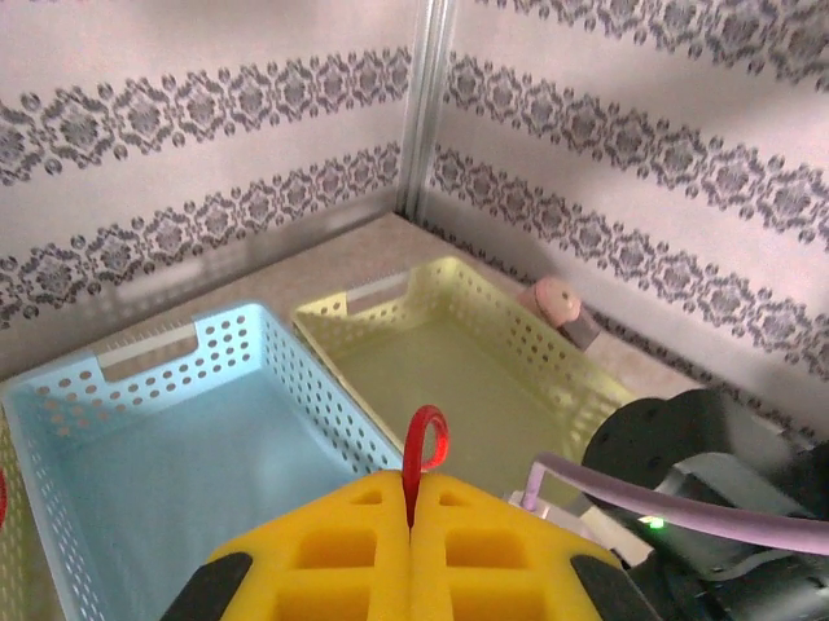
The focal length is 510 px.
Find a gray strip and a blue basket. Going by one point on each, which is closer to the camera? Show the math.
Gray strip: at (640, 145), depth ≈ 59.0 cm
Blue basket: at (150, 466), depth ≈ 42.2 cm
Depths: 42.2 < 59.0
Closer: blue basket
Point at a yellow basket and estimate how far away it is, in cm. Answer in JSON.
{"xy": [433, 335], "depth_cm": 59.3}
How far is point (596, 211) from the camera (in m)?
0.659
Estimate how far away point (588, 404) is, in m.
0.483
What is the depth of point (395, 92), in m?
0.721
